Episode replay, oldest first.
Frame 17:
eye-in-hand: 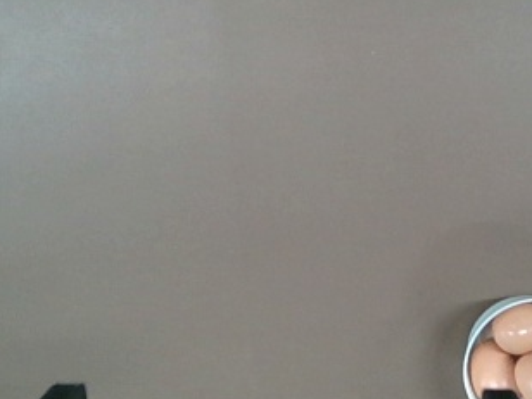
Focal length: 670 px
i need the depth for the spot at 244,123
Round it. 0.57 m
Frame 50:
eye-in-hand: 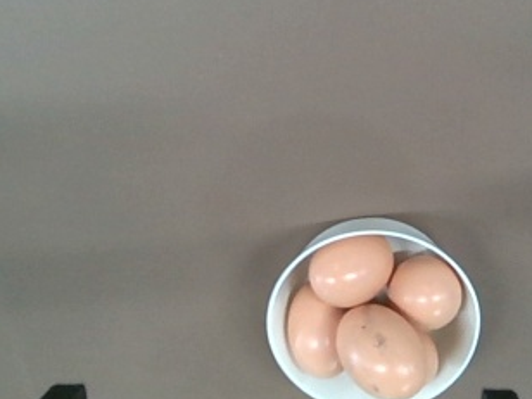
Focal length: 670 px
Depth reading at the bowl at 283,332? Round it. 0.40 m
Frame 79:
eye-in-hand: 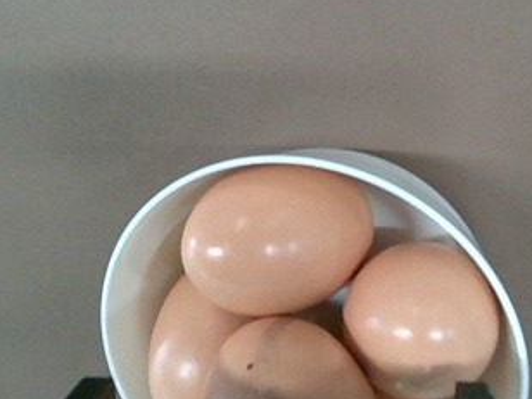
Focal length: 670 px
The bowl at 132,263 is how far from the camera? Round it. 0.20 m
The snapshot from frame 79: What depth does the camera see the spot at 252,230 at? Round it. 0.18 m
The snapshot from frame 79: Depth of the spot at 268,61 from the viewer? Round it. 0.21 m
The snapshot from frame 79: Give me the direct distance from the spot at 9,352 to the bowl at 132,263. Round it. 0.12 m
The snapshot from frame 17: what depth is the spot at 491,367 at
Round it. 0.53 m
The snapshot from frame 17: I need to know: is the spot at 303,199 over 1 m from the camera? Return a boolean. false
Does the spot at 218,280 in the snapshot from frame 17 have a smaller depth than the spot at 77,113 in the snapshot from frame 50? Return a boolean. false
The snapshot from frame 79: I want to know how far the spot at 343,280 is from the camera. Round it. 0.19 m
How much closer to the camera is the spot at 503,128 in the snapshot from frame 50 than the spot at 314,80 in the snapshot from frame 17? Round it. 0.18 m
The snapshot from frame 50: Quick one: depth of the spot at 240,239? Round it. 0.42 m
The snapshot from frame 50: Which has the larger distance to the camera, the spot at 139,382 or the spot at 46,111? the spot at 139,382
